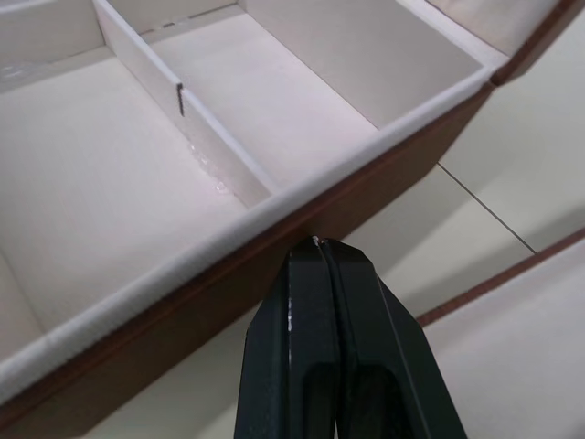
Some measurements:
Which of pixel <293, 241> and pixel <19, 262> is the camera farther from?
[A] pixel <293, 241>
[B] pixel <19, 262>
B
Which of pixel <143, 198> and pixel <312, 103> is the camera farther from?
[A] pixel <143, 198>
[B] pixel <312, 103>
B
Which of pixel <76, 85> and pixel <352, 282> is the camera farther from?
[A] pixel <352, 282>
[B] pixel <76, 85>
B
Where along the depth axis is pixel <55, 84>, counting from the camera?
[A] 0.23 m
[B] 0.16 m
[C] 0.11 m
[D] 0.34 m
B
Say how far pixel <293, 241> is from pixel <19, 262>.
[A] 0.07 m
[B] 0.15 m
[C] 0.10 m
C
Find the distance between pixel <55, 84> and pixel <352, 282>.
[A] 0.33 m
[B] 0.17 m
B
